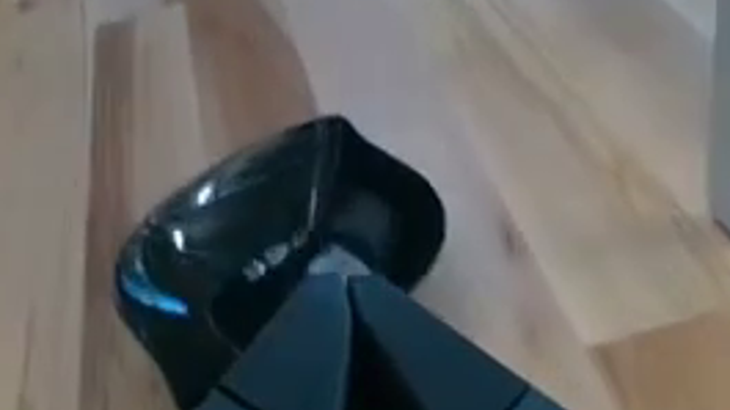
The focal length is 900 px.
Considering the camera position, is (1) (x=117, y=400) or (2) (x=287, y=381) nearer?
(2) (x=287, y=381)

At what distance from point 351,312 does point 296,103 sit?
250 mm

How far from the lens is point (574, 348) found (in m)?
0.23

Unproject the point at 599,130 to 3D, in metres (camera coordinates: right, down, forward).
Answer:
(0.073, -0.024, 0.293)

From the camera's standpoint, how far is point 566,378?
0.23m

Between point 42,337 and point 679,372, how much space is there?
0.18 meters

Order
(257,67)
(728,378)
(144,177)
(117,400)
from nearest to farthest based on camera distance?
1. (728,378)
2. (117,400)
3. (144,177)
4. (257,67)

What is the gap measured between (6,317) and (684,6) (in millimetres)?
261

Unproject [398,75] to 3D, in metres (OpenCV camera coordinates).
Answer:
(0.012, -0.049, 0.337)

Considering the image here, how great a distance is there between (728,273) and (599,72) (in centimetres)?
9.8

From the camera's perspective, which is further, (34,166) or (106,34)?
(106,34)

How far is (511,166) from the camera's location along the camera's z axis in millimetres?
288

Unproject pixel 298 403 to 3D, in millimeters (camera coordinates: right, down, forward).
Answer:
(-5, 16, 73)

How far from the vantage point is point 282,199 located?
9.42 inches

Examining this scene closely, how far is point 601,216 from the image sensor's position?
26.5 cm

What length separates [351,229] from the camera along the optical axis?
239 mm

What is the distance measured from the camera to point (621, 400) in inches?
8.63

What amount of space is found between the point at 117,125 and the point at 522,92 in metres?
0.16

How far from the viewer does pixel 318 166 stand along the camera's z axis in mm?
244

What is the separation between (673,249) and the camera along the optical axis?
25.1 centimetres

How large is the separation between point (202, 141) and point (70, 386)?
111 millimetres

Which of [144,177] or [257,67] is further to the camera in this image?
[257,67]

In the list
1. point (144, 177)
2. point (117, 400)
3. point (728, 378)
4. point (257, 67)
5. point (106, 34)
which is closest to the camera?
point (728, 378)
